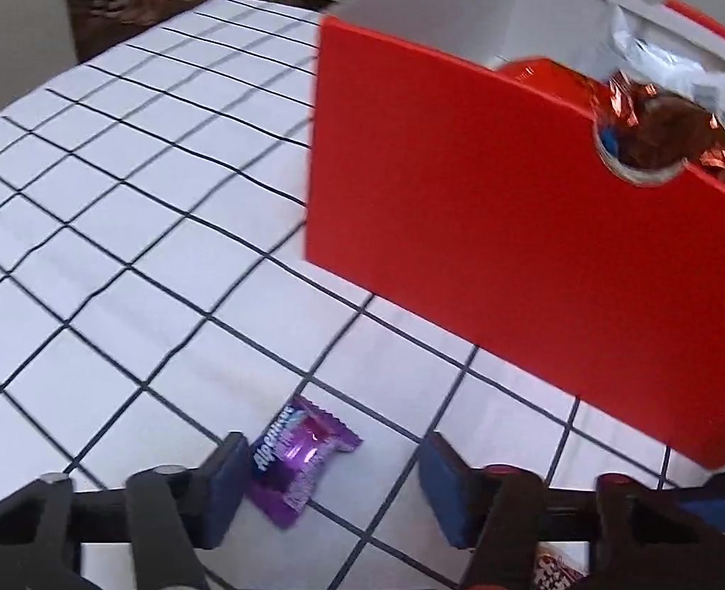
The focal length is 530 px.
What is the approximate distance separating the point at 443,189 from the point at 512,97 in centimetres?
4.0

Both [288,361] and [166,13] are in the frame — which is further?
[166,13]

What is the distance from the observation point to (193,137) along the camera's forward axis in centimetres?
26.2

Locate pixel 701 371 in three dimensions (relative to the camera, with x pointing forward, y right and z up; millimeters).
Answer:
(150, 114, -24)

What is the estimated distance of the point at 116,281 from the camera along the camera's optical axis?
197 millimetres

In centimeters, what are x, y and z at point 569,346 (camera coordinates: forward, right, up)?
(17.6, 7.3, -1.8)

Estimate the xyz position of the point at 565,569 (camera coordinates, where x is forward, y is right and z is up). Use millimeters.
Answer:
(142, 65, -85)

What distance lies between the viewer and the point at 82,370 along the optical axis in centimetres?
17.0

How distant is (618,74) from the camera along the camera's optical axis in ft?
0.75

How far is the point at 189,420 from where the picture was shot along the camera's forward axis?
0.17m

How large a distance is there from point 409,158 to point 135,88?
0.22 metres

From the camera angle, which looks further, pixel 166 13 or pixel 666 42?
pixel 166 13

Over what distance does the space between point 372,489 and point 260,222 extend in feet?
0.41

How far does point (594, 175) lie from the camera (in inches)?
5.16

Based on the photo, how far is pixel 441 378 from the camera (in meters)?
0.19

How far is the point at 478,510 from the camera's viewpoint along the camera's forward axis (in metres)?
0.10

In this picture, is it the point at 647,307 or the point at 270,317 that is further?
the point at 270,317

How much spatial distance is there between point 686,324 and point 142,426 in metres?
0.18

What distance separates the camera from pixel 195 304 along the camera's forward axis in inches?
7.67

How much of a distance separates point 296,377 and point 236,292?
44mm

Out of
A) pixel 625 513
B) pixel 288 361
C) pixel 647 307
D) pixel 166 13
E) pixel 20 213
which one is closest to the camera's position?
pixel 625 513

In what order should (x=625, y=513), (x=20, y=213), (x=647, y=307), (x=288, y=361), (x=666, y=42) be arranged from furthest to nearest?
(x=666, y=42)
(x=20, y=213)
(x=288, y=361)
(x=647, y=307)
(x=625, y=513)

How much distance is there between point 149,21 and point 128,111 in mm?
2138
